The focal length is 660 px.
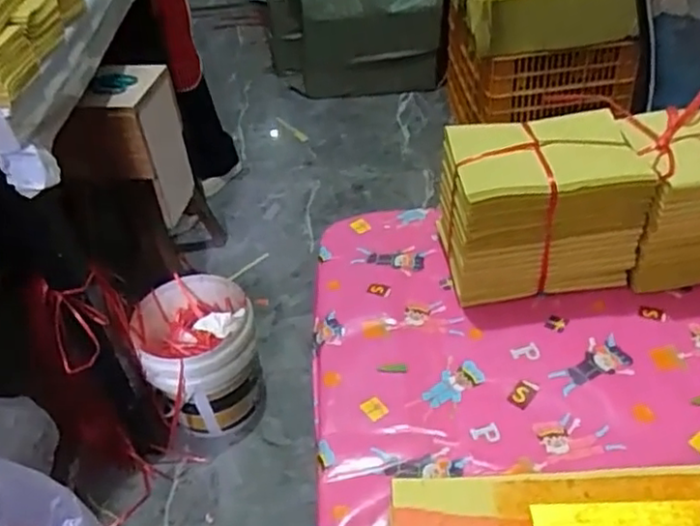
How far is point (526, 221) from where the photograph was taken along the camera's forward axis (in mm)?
572

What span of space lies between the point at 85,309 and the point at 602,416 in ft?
2.948

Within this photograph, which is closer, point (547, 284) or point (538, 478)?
point (538, 478)

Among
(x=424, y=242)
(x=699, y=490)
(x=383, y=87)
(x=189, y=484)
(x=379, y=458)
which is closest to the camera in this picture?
(x=699, y=490)

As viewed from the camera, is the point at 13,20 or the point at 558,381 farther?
the point at 13,20

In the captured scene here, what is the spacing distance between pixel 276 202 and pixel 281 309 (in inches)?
19.82

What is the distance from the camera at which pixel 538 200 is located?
0.561 metres

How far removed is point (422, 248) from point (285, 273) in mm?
1123

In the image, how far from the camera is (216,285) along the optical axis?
143.4cm

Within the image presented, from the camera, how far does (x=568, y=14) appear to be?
1.640 meters

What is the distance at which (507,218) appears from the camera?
0.570 m

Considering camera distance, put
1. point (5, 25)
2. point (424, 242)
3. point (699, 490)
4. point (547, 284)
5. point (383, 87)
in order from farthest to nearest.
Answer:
1. point (383, 87)
2. point (5, 25)
3. point (424, 242)
4. point (547, 284)
5. point (699, 490)

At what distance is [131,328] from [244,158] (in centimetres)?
111.7

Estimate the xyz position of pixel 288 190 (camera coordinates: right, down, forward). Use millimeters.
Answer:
(-201, -235, 2159)

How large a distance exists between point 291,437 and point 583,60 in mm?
1208

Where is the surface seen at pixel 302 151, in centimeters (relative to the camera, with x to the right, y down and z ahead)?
(-16.6, -38.8, 229.4)

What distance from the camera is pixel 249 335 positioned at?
1340 millimetres

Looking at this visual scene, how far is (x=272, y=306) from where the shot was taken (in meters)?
1.712

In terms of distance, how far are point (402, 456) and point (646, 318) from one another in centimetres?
26.5

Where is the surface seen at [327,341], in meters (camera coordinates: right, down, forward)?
(-0.021, 0.074, 0.622)

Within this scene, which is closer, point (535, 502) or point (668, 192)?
point (535, 502)

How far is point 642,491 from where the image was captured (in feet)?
1.403

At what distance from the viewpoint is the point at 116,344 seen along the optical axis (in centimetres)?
123.7
